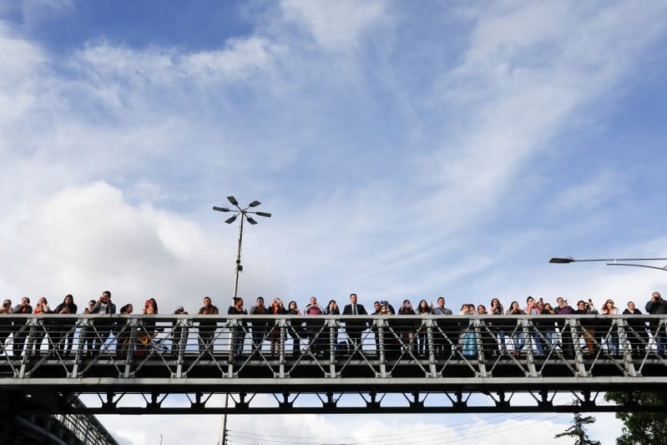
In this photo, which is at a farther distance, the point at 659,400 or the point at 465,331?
the point at 659,400

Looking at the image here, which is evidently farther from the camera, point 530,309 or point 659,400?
point 659,400

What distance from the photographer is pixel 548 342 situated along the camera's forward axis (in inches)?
579

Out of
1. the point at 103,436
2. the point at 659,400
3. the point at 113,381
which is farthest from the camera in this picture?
the point at 659,400

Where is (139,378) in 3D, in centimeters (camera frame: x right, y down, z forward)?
(-432, 348, 1444)

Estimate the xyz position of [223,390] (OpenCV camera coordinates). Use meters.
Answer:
(-2.50, 3.81, 14.71)

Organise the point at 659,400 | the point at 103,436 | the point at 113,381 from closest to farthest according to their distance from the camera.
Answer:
1. the point at 113,381
2. the point at 103,436
3. the point at 659,400

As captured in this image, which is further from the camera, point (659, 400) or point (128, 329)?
point (659, 400)

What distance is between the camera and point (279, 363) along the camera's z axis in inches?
577

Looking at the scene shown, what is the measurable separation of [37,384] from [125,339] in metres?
2.01

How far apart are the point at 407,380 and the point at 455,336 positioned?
1688mm

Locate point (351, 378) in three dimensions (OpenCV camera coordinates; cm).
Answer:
(41, 351, 1455)

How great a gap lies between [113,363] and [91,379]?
567 mm

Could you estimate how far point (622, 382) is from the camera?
1443 cm

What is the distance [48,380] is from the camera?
14102 mm

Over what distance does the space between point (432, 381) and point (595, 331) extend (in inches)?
158

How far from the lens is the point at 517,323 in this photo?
14742mm

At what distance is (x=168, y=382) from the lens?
47.0ft

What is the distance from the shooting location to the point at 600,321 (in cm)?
1499

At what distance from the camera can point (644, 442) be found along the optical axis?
34688 mm

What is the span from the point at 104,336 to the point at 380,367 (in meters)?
6.30

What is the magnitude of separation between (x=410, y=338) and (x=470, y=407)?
250 cm

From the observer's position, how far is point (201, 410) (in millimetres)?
15469
